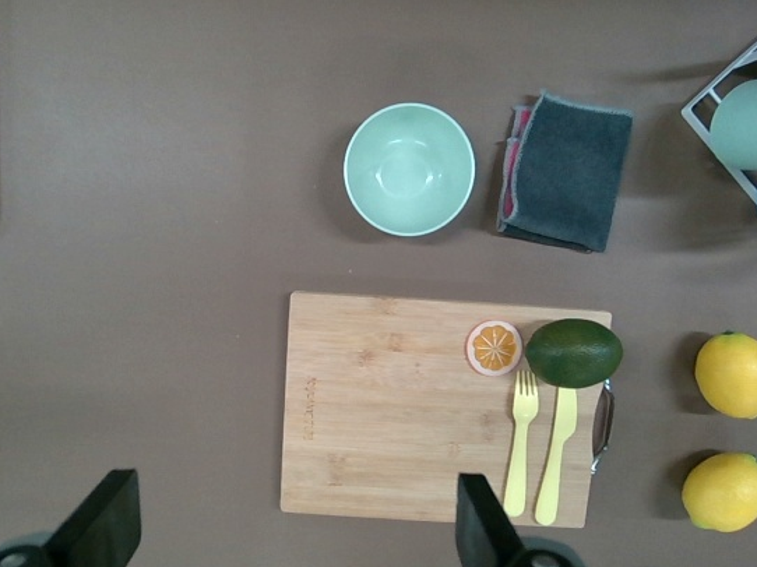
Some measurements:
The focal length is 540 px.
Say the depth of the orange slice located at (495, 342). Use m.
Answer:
0.548 metres
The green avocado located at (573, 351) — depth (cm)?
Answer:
49.5 centimetres
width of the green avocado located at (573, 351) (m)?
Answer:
0.085 metres
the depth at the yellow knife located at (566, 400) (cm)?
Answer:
55.5 centimetres
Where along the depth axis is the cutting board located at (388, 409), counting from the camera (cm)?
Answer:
56.2 centimetres
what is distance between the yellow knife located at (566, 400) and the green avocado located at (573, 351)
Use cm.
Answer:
8.5 centimetres
